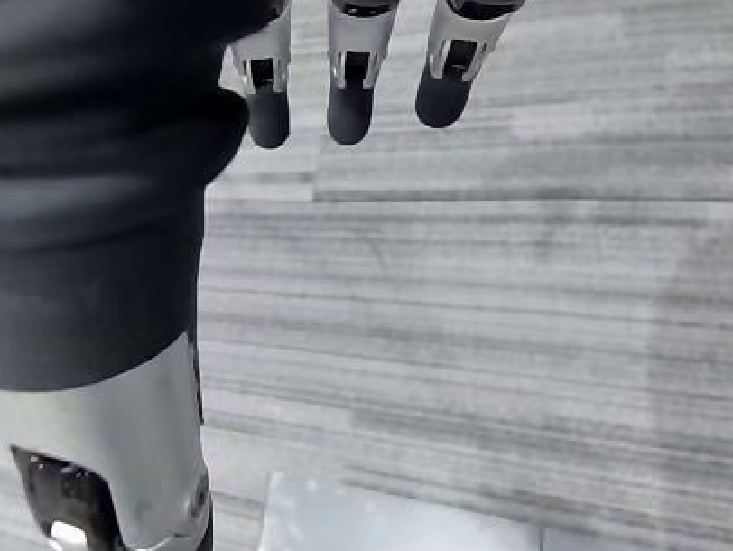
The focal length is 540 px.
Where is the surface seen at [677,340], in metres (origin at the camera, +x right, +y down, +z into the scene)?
(0.291, 0.061, 0.567)

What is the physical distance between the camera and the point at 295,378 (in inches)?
25.27

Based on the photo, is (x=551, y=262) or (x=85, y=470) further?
(x=551, y=262)

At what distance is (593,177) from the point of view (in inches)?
23.84

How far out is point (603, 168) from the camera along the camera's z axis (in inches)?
23.81

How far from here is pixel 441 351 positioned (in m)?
0.612

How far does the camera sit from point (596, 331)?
0.583m

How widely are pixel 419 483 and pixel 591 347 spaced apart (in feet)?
0.726

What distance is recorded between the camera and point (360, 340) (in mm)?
634

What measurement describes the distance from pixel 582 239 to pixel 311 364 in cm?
32.0

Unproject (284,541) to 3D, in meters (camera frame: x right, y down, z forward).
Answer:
(-0.093, 0.295, 0.609)

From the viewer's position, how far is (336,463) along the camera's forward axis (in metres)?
0.612

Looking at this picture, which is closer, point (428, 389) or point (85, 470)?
point (85, 470)

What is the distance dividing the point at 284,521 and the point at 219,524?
8.1 centimetres

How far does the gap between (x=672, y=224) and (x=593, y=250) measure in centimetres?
7.4

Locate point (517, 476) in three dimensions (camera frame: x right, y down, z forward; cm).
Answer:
(14.6, 19.8, 57.5)

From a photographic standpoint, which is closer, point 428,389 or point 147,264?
point 147,264

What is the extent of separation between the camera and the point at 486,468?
22.89 inches

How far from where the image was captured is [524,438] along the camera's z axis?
0.580m

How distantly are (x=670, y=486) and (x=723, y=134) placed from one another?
342 mm

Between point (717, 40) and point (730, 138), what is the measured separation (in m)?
0.107
